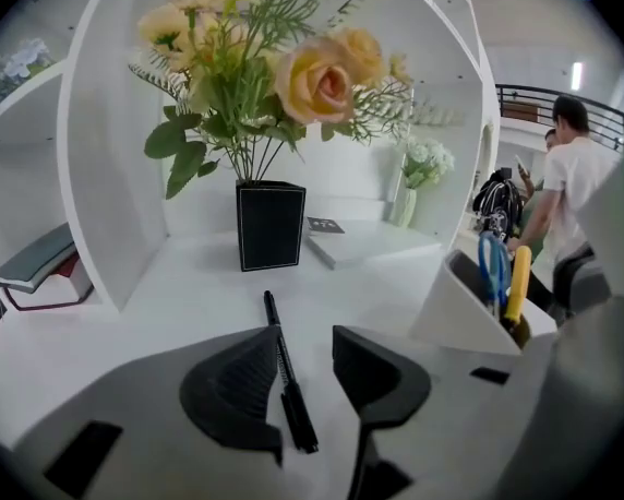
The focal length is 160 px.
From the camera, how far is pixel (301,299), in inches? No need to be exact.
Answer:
roughly 8 inches
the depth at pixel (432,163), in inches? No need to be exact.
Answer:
roughly 13 inches
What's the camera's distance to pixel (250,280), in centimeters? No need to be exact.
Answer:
roughly 21 centimeters
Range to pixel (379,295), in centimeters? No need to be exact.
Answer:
roughly 22 centimeters
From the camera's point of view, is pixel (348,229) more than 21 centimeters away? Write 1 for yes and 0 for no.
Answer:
1
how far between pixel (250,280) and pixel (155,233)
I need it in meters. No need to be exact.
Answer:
roughly 0.21 meters
